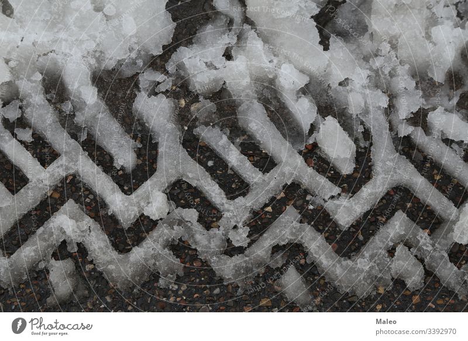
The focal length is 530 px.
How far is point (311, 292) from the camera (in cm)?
40.4
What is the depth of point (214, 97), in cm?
40.9
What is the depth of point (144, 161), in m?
0.408
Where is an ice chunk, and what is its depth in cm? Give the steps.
Pixel: (337, 145)
Edges: (324, 119), (350, 172)
Span in the image = sqrt((350 - 324)^2 + (172 - 119)^2) = 59 px
Physical span ≈ 4.5 cm
Depth = focal length * physical span / span in the image = 530 * 4.5 / 59 = 40.4 cm
